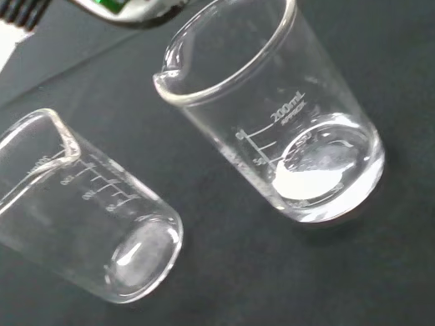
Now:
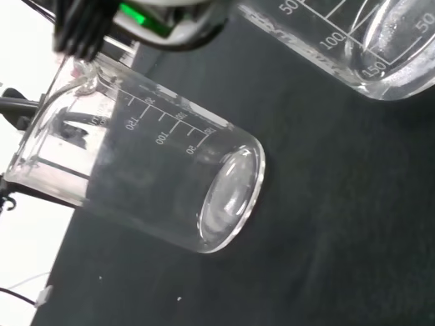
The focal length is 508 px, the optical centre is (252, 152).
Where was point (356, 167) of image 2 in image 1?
[265, 262]
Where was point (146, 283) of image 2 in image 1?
[35, 316]
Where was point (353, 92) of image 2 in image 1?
[266, 201]
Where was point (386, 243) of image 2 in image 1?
out of view
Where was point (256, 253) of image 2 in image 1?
[169, 312]
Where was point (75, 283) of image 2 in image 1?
out of view
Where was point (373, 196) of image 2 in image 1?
[278, 288]
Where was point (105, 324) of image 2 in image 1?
out of view
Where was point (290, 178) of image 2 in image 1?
[205, 255]
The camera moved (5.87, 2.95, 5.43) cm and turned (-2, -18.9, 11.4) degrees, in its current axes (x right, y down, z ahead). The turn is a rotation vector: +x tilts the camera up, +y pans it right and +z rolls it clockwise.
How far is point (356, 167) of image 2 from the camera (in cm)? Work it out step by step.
Same point in image 1: (265, 262)
Lens distortion: small
With the camera's turn undone = (265, 262) rotated by (2, 18.9, -11.4) degrees = (461, 228)
Shift in x = 461 − 356 = 105 px
Pixels from centre = 461 − 252 = 209 px
Depth = (focal length × move right − pixels from centre × move ahead) / shift = (508 × 5.87 − 209 × 5.43) / 105 = (2981.96 − 1134.87) / 105 = 1847.09 / 105 = 17.6 cm
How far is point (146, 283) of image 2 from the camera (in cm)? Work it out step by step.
Same point in image 1: (35, 316)
Lens distortion: small
With the camera's turn undone = (35, 316) rotated by (2, 18.9, -11.4) degrees = (246, 307)
Shift in x = 246 − 146 = 100 px
Pixels from centre = 246 − 252 = -6 px
Depth = (focal length × move right − pixels from centre × move ahead) / shift = (508 × 5.87 − (-6) × 5.43) / 100 = (2981.96 − (-32.58)) / 100 = 3014.54 / 100 = 30.1 cm
